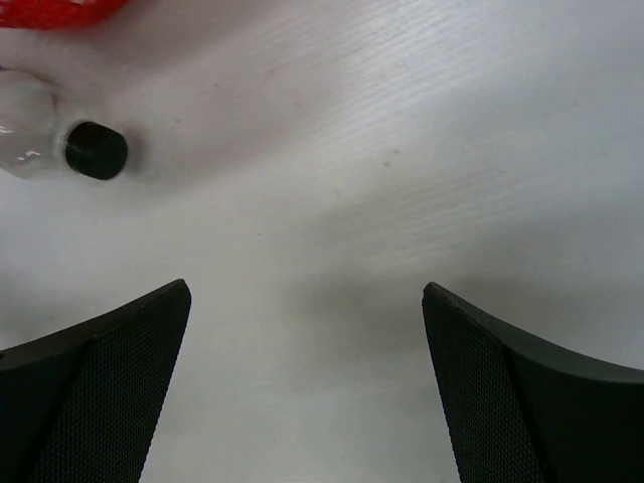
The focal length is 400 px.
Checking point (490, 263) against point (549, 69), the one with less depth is point (549, 69).
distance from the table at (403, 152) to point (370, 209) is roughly 3.3 cm
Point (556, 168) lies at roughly 17.4 cm from the camera.
